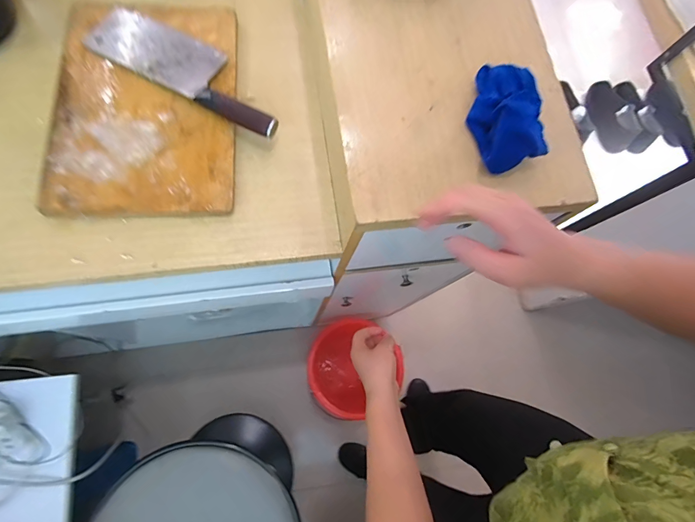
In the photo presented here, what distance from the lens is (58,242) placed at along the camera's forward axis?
0.44 m

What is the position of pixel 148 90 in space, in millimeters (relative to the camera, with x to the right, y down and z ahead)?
(-279, -237, 497)

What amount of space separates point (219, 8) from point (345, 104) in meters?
0.30

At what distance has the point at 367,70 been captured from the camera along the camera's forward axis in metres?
0.46

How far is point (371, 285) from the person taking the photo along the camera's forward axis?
45.23 inches

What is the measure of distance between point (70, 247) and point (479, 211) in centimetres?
47.5

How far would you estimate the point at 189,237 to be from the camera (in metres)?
0.47

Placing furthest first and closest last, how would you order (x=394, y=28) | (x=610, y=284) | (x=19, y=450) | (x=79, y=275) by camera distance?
(x=19, y=450)
(x=394, y=28)
(x=79, y=275)
(x=610, y=284)

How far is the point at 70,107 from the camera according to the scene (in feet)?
1.54

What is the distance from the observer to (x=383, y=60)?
1.544 ft

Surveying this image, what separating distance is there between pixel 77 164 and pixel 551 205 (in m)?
0.59

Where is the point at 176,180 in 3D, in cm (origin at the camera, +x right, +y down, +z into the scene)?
(-22.6, -10.5, 46.6)

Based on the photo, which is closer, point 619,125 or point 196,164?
point 196,164

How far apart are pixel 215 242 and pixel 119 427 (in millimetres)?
975

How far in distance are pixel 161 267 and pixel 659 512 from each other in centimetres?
50.2

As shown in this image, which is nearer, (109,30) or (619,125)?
(109,30)

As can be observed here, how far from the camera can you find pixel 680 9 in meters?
0.94

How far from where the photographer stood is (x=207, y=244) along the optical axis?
469mm

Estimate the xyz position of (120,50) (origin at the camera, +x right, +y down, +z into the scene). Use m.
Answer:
(-0.321, -0.295, 0.501)

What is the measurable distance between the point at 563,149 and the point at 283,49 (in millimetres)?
425

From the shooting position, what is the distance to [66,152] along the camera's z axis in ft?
1.49

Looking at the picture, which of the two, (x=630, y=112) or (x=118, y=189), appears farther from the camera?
(x=630, y=112)

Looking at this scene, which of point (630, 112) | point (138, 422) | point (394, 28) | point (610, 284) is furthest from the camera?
point (630, 112)
